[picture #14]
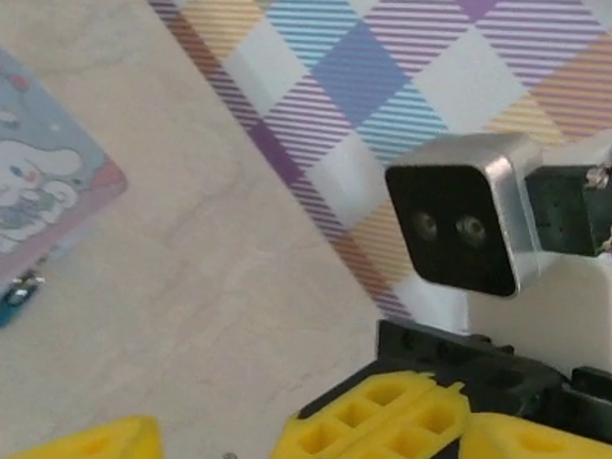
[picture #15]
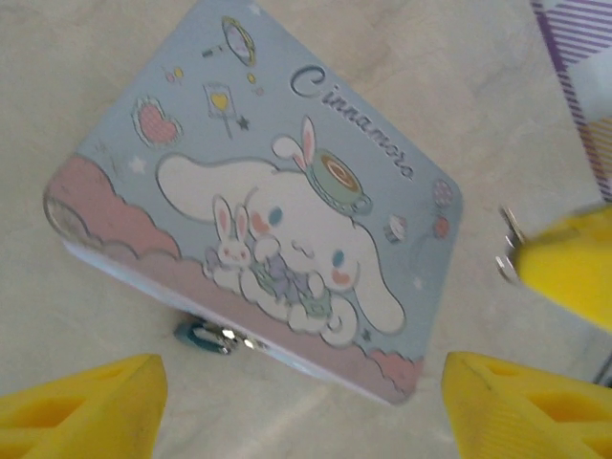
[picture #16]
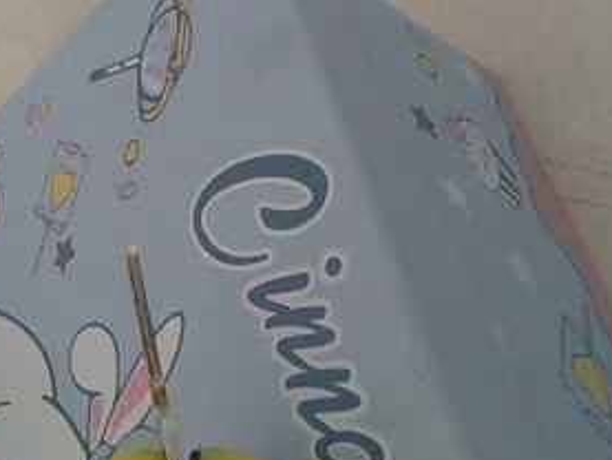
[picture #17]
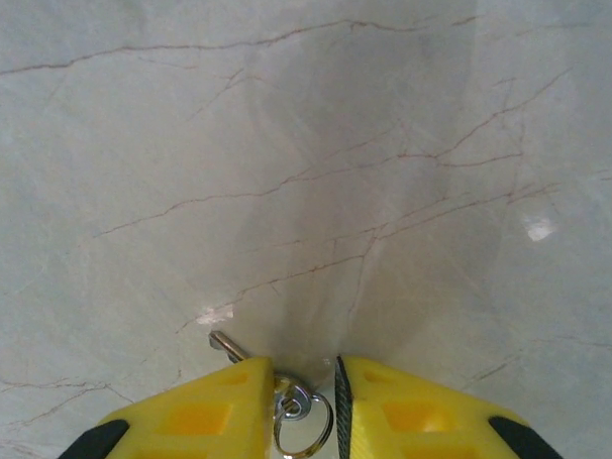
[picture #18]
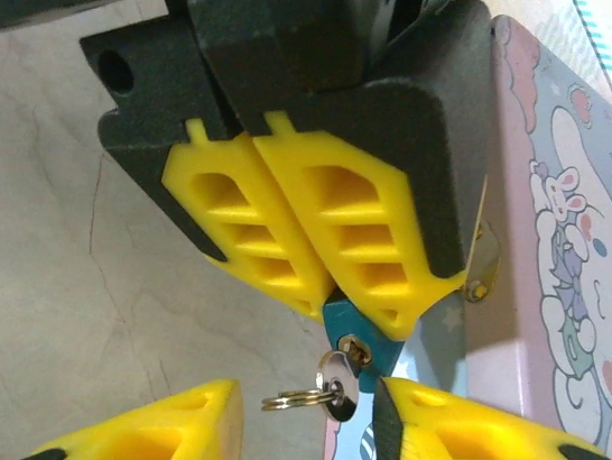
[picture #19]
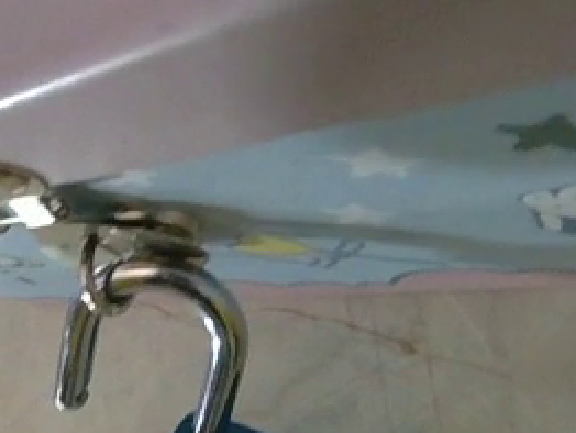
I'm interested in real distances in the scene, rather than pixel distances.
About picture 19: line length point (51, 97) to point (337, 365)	78 mm
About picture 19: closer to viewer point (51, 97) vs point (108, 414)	point (51, 97)
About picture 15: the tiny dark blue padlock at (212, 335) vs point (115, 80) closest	the tiny dark blue padlock at (212, 335)
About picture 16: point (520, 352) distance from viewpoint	111 mm
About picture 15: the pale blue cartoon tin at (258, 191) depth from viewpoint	152 mm
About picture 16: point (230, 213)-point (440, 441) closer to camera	point (440, 441)
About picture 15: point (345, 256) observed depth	170 mm
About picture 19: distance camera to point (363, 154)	66 mm
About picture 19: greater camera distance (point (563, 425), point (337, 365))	point (337, 365)
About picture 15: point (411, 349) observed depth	179 mm
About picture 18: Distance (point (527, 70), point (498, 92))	23 mm
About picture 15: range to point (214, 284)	137 mm
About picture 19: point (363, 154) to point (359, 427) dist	64 mm
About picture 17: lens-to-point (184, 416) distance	71 mm
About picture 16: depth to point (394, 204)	105 mm
